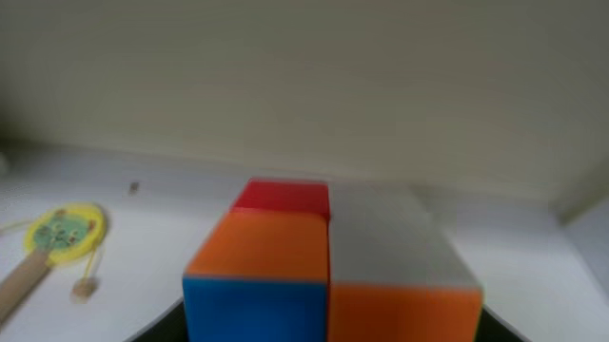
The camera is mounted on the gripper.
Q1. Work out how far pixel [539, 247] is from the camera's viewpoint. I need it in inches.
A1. I'd say 12.0 in.

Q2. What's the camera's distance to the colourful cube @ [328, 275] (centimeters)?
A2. I'd estimate 5.6 cm.

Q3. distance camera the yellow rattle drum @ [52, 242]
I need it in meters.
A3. The yellow rattle drum @ [52, 242] sits about 0.230 m away.

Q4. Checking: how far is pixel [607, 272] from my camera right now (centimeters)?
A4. It's roughly 28.0 cm from the lens.

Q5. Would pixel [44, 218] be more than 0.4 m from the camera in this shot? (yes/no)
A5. no

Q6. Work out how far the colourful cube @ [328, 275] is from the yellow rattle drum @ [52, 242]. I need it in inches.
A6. It's about 10.3 in.

